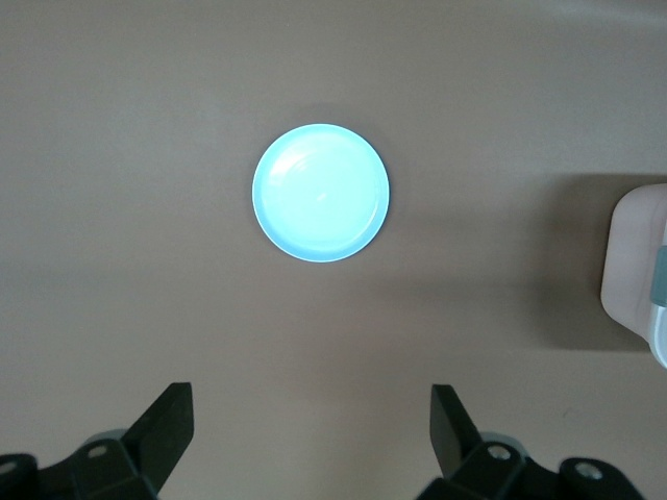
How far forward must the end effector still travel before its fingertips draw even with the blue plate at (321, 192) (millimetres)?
~407 millimetres

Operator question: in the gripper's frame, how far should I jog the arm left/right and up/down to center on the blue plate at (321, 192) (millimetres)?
left: 12 millimetres, up: 113 millimetres

